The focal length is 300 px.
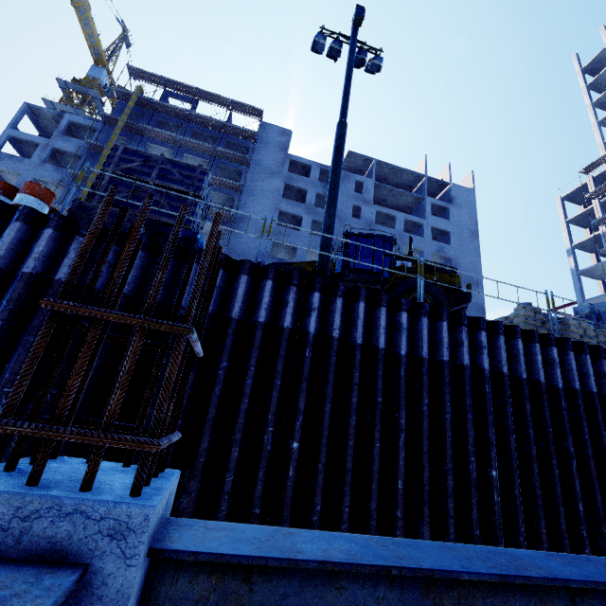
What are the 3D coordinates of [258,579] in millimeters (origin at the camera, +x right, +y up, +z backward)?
(-164, -1035, -1132)

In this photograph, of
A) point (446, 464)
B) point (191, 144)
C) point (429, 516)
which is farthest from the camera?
point (191, 144)

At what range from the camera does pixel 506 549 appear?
1532mm

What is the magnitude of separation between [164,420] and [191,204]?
23.2 feet

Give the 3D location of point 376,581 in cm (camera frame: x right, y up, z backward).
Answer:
(30, -112, -122)

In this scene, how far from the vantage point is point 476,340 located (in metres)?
6.91

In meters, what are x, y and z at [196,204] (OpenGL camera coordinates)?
(-2.58, 2.37, -7.34)

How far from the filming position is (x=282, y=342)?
5.73 m

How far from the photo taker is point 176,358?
112 centimetres

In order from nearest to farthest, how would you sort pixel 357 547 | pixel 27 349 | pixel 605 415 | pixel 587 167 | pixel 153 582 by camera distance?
pixel 153 582 < pixel 357 547 < pixel 27 349 < pixel 605 415 < pixel 587 167

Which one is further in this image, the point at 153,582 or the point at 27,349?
the point at 27,349

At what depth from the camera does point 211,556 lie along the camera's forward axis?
3.29 feet

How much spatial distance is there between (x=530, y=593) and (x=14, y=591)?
190 cm

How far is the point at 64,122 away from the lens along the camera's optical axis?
32469mm

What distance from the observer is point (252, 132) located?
118 feet

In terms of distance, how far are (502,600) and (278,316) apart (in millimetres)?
4982

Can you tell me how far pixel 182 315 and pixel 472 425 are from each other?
6.13 metres

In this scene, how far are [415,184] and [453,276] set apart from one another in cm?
3996

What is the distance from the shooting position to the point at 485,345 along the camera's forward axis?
683cm

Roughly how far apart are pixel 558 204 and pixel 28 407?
2257 inches

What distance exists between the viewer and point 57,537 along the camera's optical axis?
0.84 m

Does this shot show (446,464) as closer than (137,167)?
Yes
